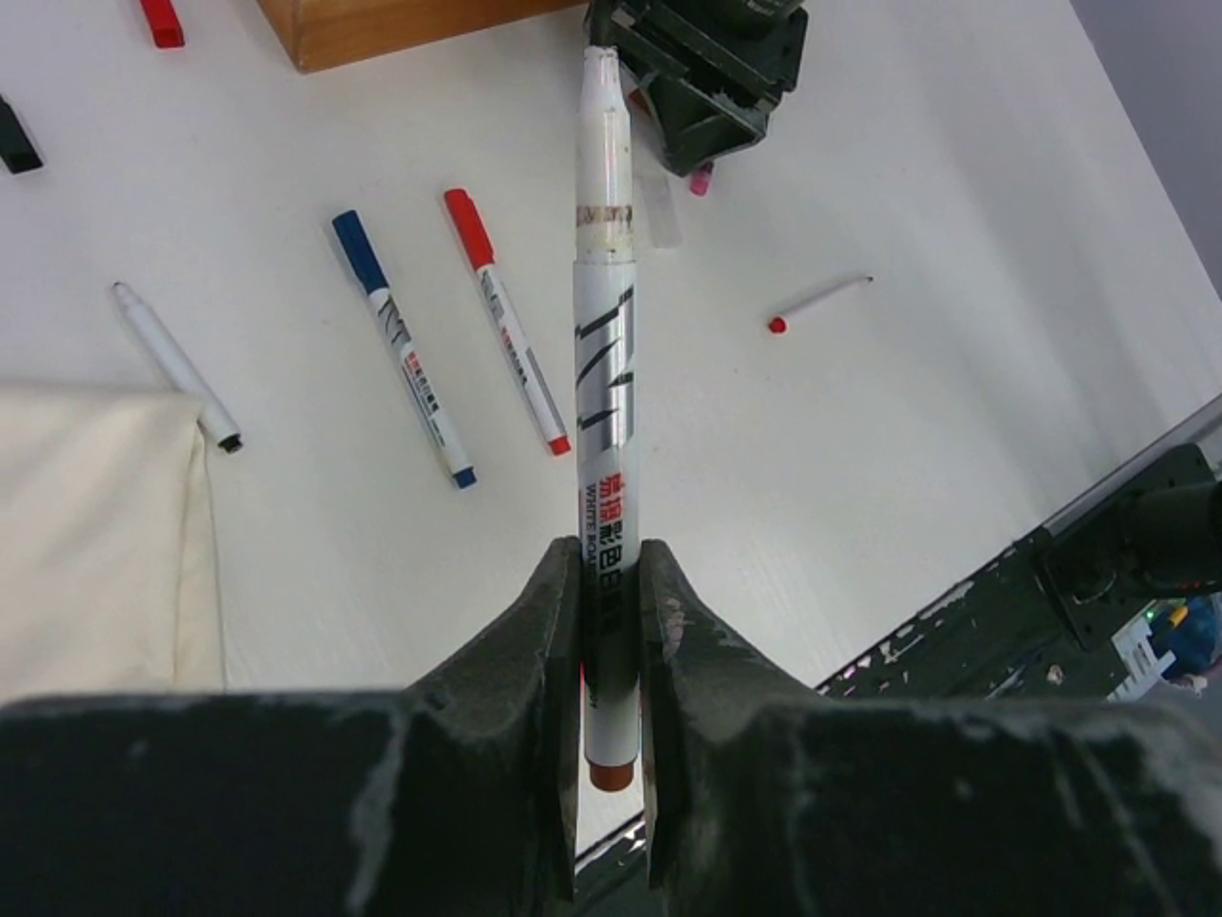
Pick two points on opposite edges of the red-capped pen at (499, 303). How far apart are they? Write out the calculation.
Real span ≈ 13.9 cm
Endpoints: (454, 190), (559, 453)
Span in the image = √((559 − 454)² + (453 − 190)²) = 283 px
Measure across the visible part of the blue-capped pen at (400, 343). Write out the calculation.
Real span ≈ 13.8 cm
Endpoints: (342, 214), (466, 487)
Span in the image = √((466 − 342)² + (487 − 214)²) = 300 px
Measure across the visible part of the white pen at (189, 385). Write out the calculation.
Real span ≈ 8.5 cm
Endpoints: (116, 282), (236, 450)
Span in the image = √((236 − 116)² + (450 − 282)²) = 206 px
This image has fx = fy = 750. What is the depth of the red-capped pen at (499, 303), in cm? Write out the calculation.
Distance from the camera = focal length × real span ÷ span in the image = 750 × 13.9 ÷ 283 = 36.8 cm
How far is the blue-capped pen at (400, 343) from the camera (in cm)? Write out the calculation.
Distance from the camera = focal length × real span ÷ span in the image = 750 × 13.8 ÷ 300 = 34.5 cm
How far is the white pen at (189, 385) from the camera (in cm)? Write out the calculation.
Distance from the camera = focal length × real span ÷ span in the image = 750 × 8.5 ÷ 206 = 30.9 cm
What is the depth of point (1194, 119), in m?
0.640
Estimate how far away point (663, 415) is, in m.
0.392
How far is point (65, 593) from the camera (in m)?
0.268
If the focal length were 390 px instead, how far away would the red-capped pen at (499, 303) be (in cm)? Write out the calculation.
Distance from the camera = focal length × real span ÷ span in the image = 390 × 13.9 ÷ 283 = 19.2 cm
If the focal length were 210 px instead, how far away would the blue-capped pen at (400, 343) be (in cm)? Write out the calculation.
Distance from the camera = focal length × real span ÷ span in the image = 210 × 13.8 ÷ 300 = 9.7 cm
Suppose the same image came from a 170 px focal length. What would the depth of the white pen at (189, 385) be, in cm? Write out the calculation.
Distance from the camera = focal length × real span ÷ span in the image = 170 × 8.5 ÷ 206 = 7.0 cm
